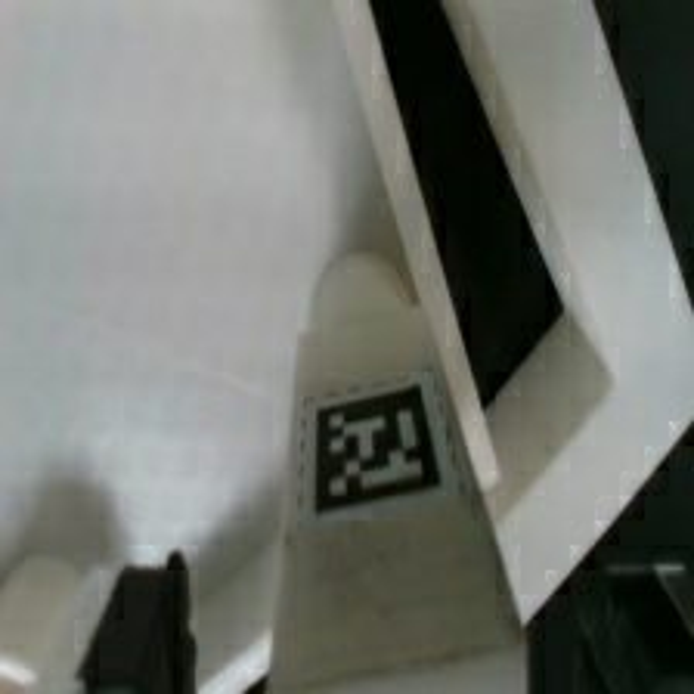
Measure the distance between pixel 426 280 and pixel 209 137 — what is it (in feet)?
0.20

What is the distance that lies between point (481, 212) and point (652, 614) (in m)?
0.08

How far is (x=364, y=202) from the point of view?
13.4 cm

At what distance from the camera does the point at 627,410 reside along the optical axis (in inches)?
4.79

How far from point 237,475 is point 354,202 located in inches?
2.35

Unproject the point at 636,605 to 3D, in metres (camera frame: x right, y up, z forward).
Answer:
(0.043, -0.023, 0.075)

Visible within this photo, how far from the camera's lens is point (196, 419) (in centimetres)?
14.6

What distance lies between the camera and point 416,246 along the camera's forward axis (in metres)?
0.12

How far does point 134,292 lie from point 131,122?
0.03 metres

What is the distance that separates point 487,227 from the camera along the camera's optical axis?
0.14 metres

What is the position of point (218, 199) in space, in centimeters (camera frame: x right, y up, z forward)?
(-3.6, 2.2, 13.2)

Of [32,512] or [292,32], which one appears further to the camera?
[32,512]

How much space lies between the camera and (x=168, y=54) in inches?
4.88

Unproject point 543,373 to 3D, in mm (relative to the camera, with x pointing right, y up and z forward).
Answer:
(53, -5, 136)

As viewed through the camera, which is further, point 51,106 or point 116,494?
point 116,494

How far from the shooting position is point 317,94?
127 mm

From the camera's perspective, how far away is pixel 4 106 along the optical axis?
12.4cm

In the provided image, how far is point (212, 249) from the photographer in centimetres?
13.5

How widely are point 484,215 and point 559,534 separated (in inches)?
2.02

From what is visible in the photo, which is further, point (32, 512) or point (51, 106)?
point (32, 512)

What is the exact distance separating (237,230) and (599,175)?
9.0 cm
